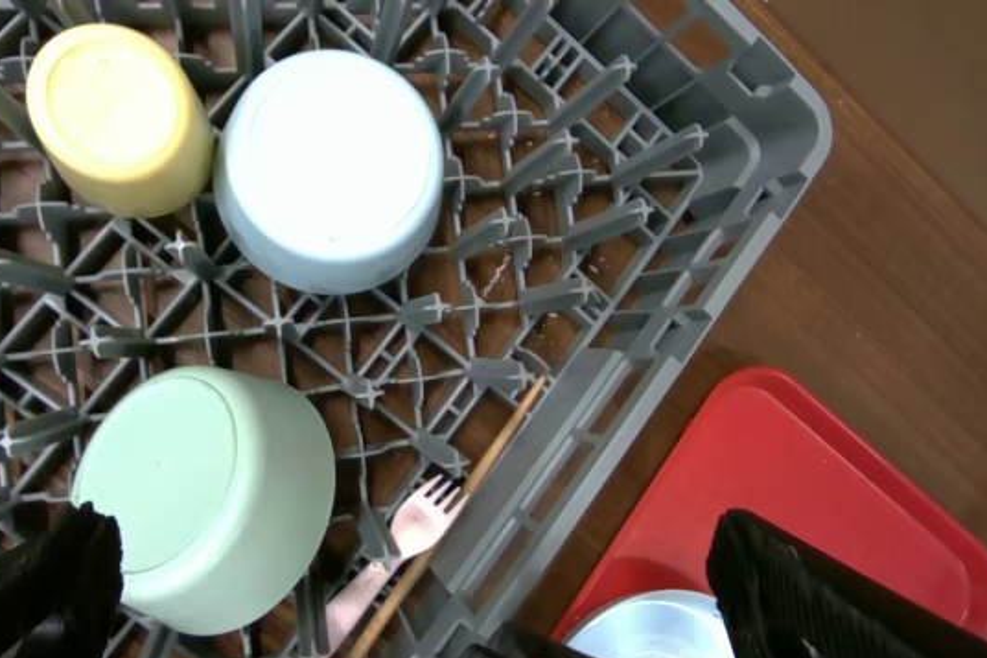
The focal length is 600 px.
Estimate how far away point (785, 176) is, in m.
0.315
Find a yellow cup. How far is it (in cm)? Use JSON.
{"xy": [116, 113], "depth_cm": 22.0}
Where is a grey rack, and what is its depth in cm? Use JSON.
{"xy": [638, 126], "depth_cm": 38.8}
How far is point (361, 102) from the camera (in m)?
0.271
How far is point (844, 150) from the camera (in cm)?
43.6
